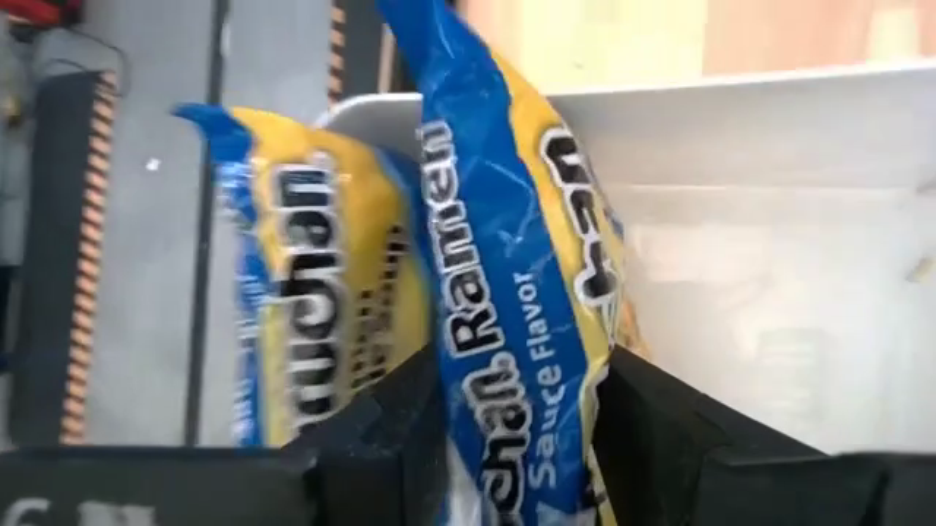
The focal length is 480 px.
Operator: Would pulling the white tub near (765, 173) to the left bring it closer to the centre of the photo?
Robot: yes
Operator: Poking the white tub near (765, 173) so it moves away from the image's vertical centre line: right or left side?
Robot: left
